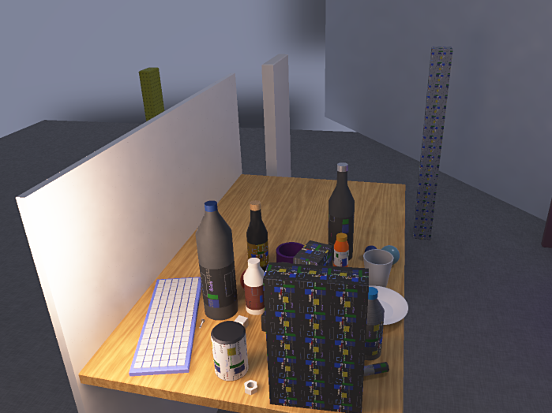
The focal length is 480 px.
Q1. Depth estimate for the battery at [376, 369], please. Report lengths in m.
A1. 1.04 metres

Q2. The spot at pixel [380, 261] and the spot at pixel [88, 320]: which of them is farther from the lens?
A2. the spot at pixel [380, 261]

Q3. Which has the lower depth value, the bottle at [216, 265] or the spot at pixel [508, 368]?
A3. the bottle at [216, 265]

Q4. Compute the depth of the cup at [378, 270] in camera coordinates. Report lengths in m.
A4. 1.28 metres

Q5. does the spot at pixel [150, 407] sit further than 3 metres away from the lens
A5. no

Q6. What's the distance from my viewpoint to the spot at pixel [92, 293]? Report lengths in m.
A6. 1.11 metres

